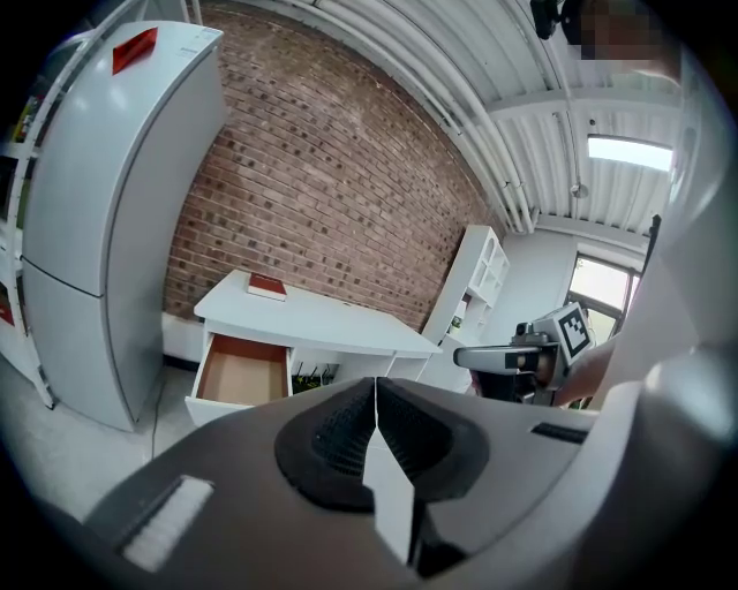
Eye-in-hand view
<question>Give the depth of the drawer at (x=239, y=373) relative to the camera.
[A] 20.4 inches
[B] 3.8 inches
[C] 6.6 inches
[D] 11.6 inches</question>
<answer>A</answer>
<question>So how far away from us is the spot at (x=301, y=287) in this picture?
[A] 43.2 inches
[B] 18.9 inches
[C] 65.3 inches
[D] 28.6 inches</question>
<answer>A</answer>
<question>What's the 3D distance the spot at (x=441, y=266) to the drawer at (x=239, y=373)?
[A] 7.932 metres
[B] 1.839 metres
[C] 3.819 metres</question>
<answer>B</answer>
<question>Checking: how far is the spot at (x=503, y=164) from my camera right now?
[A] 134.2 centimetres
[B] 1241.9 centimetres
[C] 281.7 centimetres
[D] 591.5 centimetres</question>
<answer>A</answer>
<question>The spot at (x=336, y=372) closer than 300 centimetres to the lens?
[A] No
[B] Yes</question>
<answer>B</answer>
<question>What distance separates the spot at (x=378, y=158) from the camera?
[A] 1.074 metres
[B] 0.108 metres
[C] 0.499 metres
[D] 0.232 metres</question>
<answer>A</answer>
